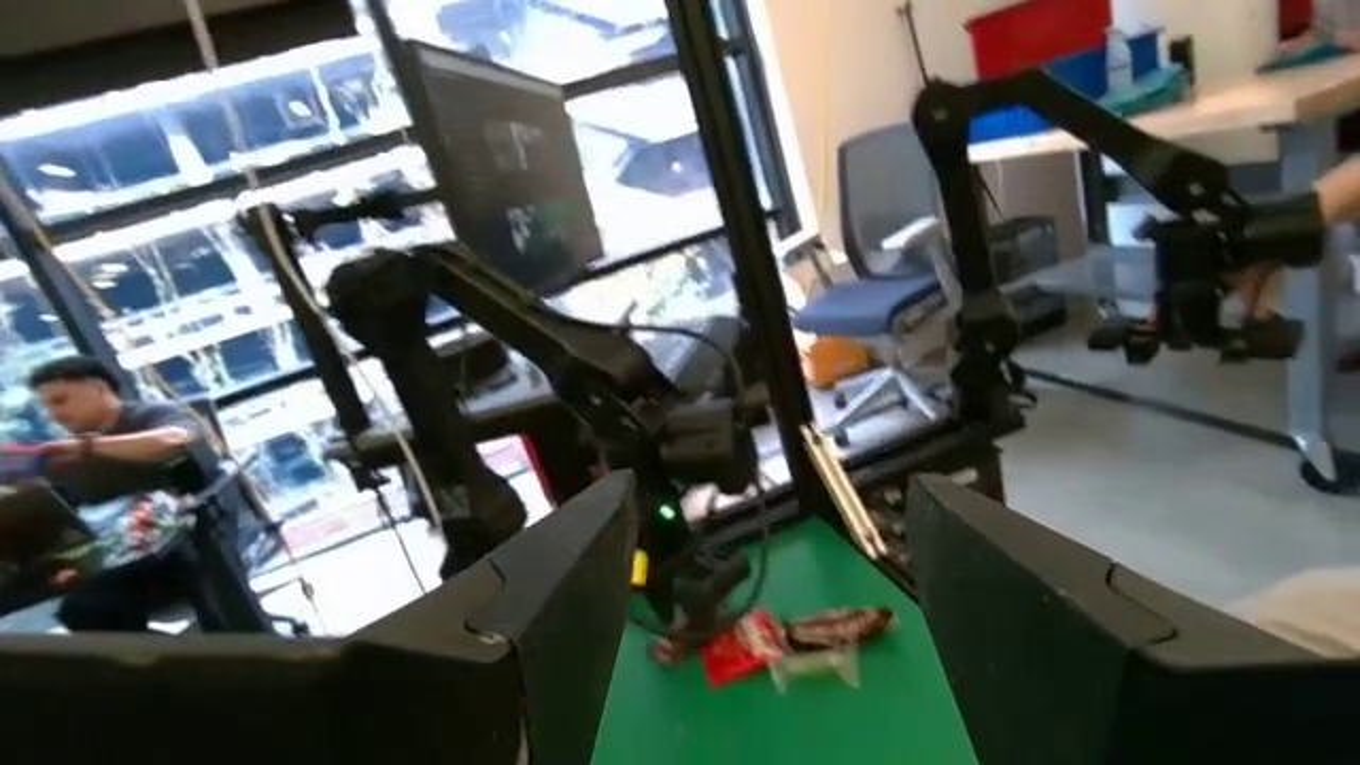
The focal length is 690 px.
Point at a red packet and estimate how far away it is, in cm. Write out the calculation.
Pixel: (744, 649)
Opposite edges: (706, 674), (778, 626)
Span in pixels = √((778 - 706)² + (674 - 626)²) = 87 px
Real span ≈ 7.4 cm
Depth = focal length × real span / span in pixels = 690 × 7.4 / 87 = 58.7 cm
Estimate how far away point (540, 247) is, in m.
1.152
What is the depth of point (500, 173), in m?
1.014
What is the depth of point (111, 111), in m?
2.686
